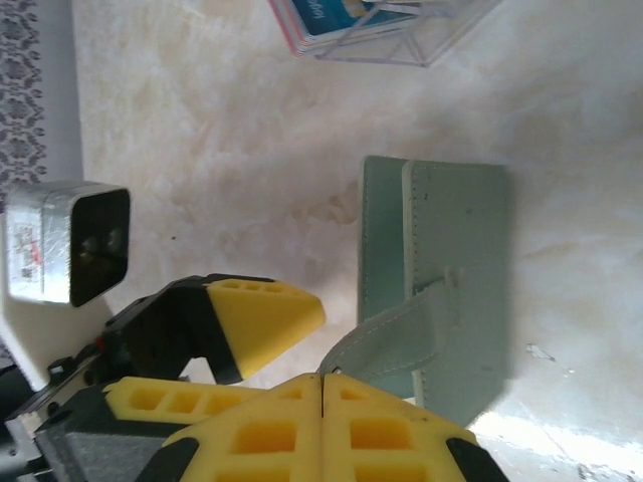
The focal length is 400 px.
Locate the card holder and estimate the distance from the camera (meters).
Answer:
(457, 252), 0.155 meters

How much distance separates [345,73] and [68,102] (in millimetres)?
588

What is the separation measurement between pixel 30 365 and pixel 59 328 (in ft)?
0.06

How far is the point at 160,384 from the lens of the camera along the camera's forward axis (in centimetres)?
12.5

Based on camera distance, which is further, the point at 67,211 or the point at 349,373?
the point at 67,211

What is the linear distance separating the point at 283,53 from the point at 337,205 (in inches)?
4.83

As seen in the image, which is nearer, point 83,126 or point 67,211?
point 67,211

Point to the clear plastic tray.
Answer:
[422, 41]

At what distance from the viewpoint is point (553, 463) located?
0.18 metres

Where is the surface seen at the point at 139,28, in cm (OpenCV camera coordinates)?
(-20.9, -24.8, 44.7)

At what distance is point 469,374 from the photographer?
0.16 m

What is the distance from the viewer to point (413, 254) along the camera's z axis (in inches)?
5.34

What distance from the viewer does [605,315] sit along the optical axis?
0.534ft

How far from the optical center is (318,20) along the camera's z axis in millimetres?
171

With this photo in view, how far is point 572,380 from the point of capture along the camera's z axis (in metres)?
0.17

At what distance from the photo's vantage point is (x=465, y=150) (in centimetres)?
20.0

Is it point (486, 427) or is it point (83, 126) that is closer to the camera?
point (486, 427)

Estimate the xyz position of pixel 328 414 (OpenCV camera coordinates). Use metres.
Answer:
(0.001, 0.030, 0.071)

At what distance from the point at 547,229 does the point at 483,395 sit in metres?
0.08
